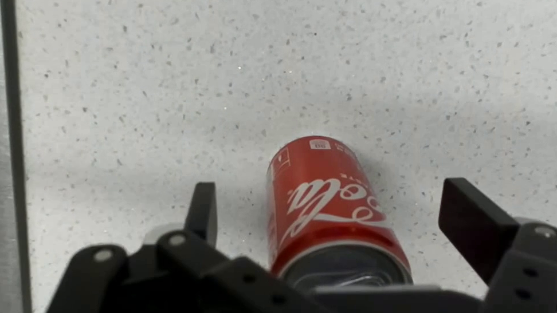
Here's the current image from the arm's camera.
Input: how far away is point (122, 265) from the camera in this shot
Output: Somewhere near 10.2 cm.
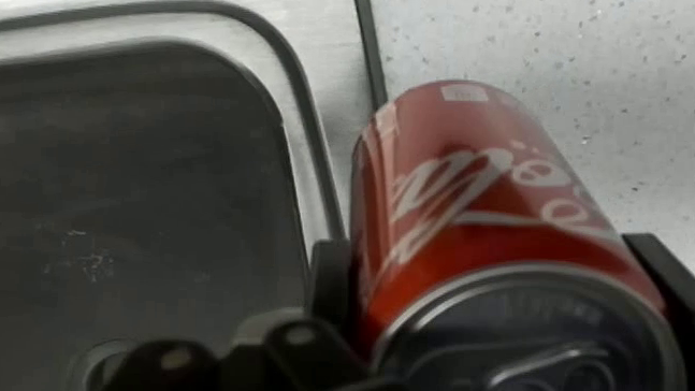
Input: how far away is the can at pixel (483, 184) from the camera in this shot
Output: Somewhere near 15.2 cm.
